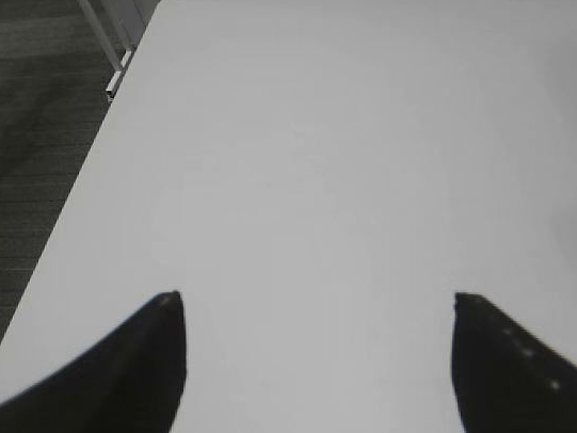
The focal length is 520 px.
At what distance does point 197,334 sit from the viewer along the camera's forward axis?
0.357m

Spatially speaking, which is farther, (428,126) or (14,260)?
(14,260)

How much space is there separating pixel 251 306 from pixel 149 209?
125 mm

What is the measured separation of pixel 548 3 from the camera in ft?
1.705

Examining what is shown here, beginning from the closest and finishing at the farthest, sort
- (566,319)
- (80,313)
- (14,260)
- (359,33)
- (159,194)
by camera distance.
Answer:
(566,319) → (80,313) → (159,194) → (359,33) → (14,260)

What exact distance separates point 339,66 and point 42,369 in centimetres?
35.5

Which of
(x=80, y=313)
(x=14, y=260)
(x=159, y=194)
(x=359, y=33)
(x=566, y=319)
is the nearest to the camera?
(x=566, y=319)

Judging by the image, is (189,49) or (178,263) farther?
(189,49)

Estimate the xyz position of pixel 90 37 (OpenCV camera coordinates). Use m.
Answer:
(-0.725, -0.655, 1.927)

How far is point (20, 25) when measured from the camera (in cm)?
204.8

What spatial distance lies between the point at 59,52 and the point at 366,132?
1778mm

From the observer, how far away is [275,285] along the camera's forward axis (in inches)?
14.65

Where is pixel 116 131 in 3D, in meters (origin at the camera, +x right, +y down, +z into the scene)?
(-0.158, -0.078, 0.486)

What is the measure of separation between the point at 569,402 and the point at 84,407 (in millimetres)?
68

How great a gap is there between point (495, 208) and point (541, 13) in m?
0.254

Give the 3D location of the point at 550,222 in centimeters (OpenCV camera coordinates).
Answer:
(18.8, 0.4, 37.3)

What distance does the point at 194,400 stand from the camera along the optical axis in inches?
13.09

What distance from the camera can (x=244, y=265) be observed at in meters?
0.385

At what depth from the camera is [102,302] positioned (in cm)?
38.2

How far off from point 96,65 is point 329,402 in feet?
5.818

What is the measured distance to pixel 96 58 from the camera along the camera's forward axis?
1.855m

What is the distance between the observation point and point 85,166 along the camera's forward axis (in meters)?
0.459

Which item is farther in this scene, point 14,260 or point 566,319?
point 14,260
